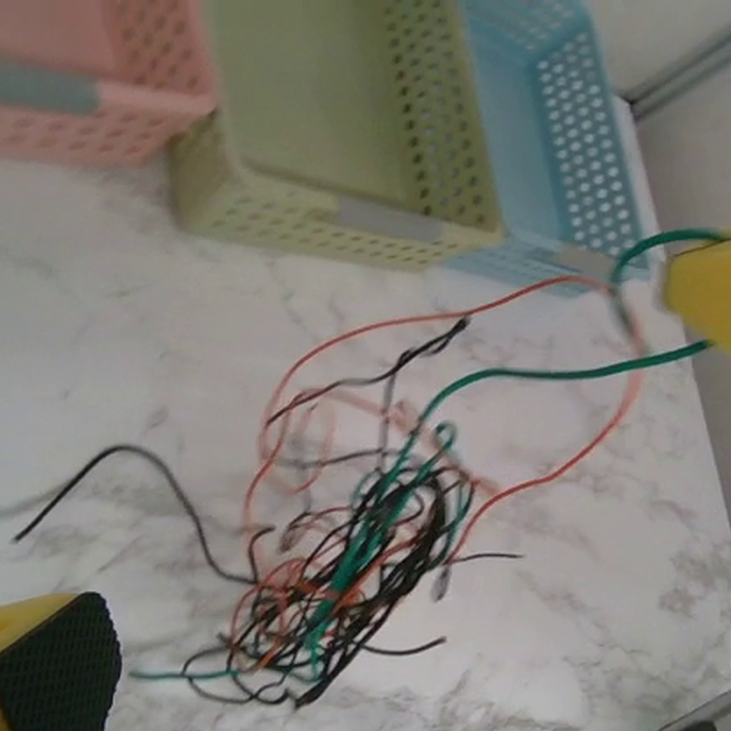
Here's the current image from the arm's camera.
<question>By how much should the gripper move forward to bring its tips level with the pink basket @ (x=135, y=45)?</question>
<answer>371 millimetres</answer>
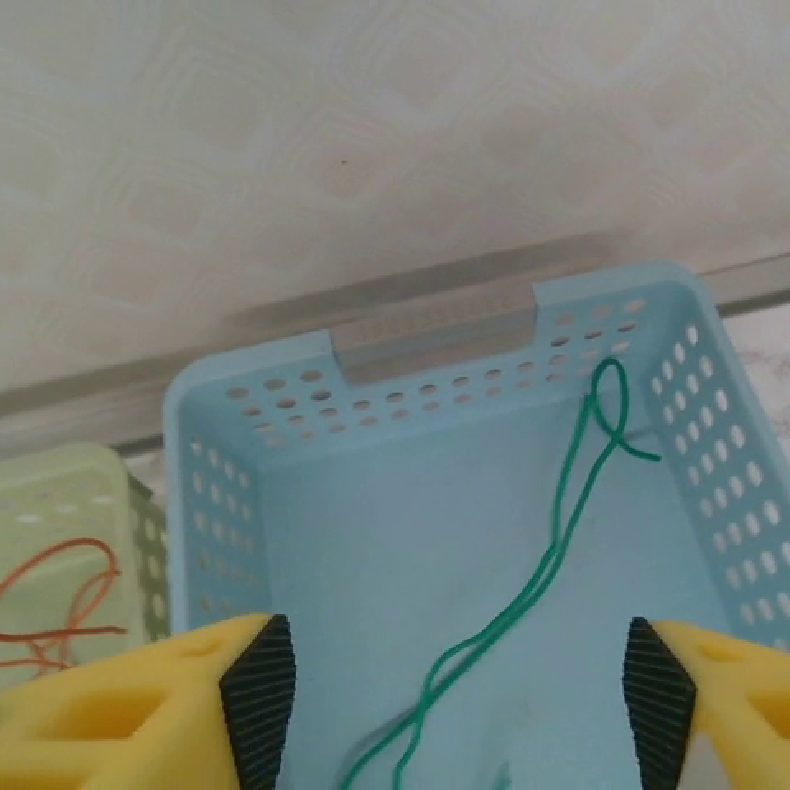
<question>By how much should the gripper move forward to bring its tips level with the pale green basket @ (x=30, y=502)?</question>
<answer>132 millimetres</answer>
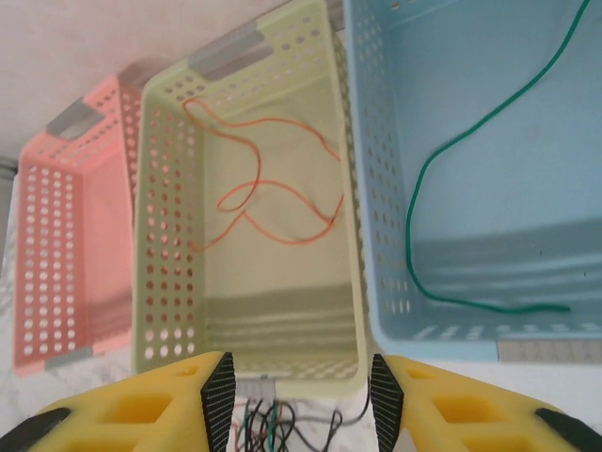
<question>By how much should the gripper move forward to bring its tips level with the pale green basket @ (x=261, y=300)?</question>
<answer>220 millimetres</answer>
